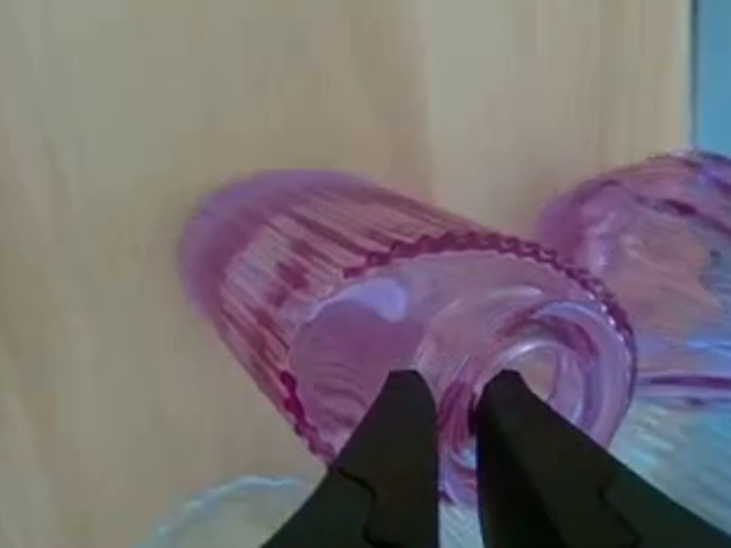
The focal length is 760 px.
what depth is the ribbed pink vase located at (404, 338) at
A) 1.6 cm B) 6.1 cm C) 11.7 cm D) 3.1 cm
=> C
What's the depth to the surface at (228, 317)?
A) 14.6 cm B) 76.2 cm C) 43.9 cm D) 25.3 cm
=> A
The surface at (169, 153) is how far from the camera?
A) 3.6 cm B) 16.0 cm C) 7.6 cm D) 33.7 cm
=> B
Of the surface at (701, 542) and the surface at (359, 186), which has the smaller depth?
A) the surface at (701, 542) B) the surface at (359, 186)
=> A
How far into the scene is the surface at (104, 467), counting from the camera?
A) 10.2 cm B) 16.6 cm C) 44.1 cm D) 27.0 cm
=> B
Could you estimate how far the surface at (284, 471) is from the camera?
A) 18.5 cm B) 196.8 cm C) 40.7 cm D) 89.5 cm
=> A
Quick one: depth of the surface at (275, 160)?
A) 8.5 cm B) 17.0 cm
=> B
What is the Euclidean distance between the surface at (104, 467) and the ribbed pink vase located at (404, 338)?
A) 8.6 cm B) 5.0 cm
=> A
